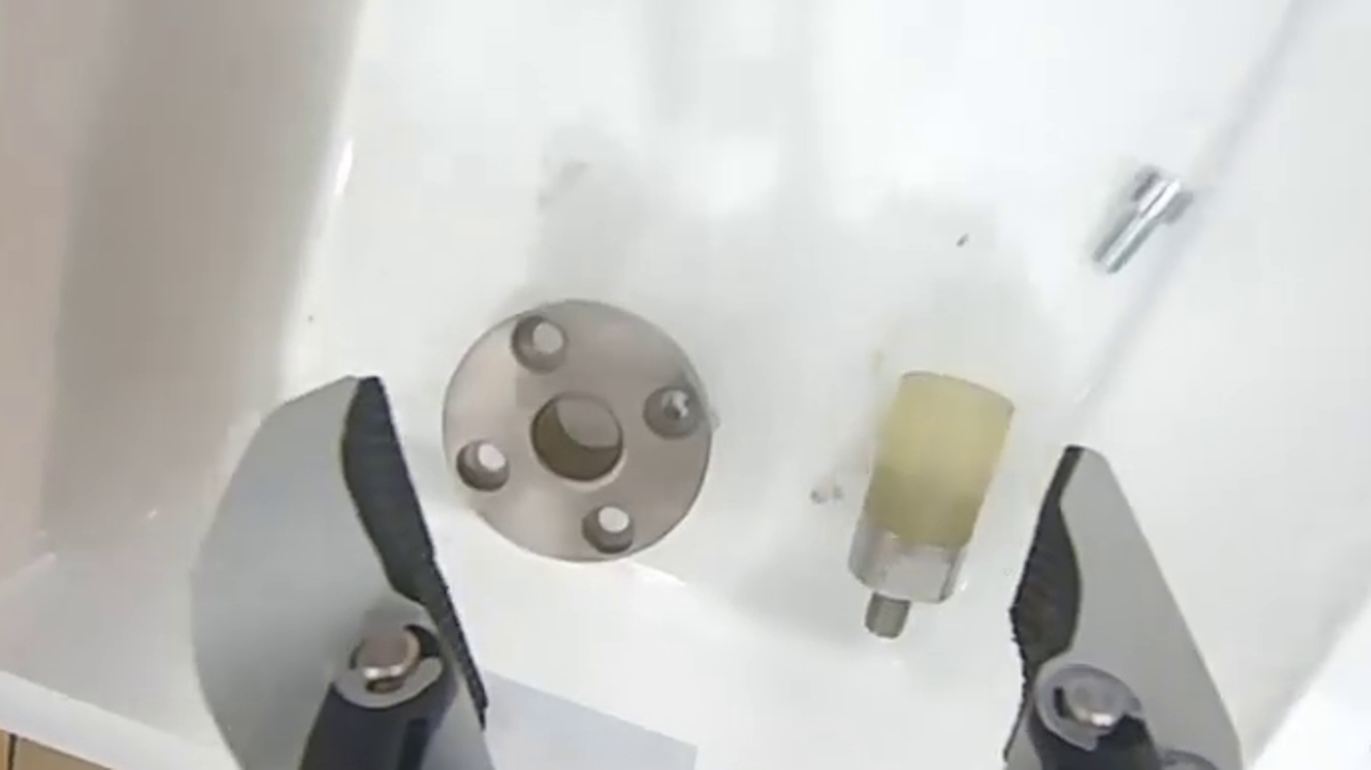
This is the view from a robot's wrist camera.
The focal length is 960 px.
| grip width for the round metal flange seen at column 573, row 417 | 5.3 centimeters |
